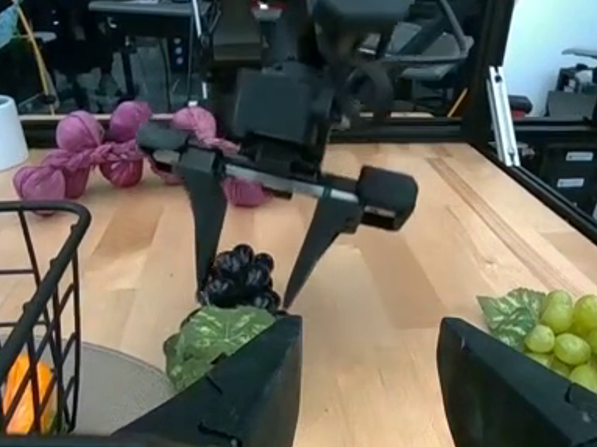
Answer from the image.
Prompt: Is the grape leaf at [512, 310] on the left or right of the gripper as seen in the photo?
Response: Right.

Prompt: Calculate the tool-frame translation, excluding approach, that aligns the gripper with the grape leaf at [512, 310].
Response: Right 11.8 centimeters, then down 10.3 centimeters.

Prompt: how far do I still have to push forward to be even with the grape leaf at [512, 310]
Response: 22.1 centimeters.

